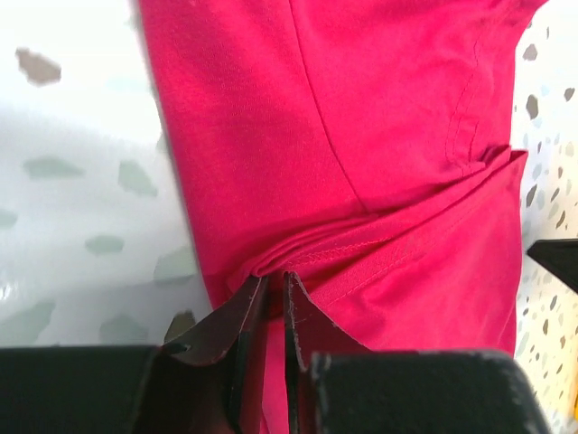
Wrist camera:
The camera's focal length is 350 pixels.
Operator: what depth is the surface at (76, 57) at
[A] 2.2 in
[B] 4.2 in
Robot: B
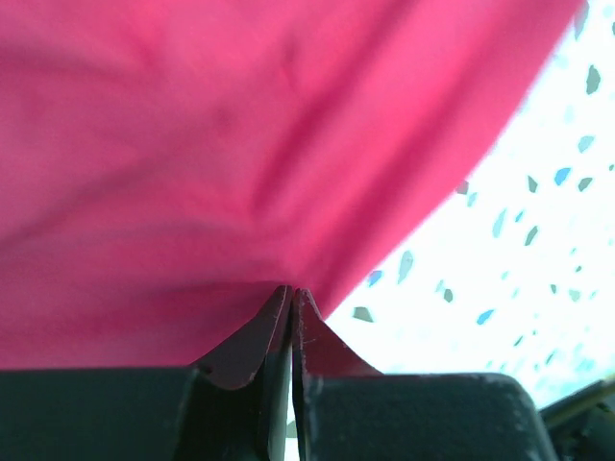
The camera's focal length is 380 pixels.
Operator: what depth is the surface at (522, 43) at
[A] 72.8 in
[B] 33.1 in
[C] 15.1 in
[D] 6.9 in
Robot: D
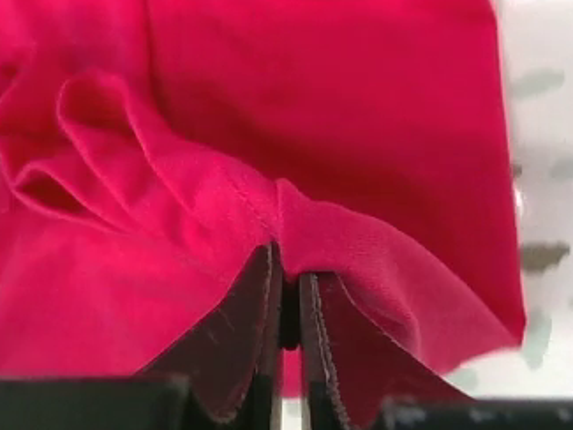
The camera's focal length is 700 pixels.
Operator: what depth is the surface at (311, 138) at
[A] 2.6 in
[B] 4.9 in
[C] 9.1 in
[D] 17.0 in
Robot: C
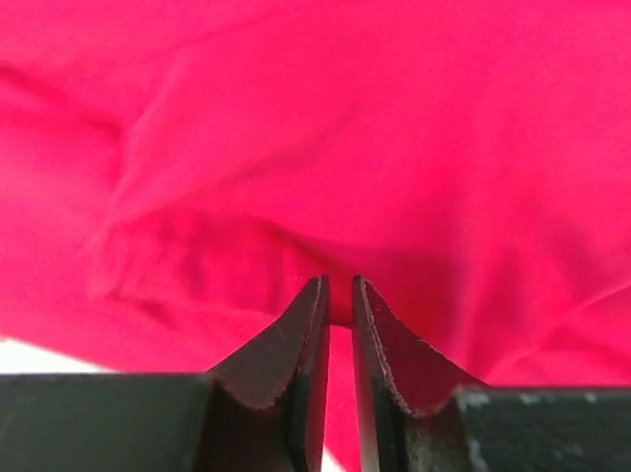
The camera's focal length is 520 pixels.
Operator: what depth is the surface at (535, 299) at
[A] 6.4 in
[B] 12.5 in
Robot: A
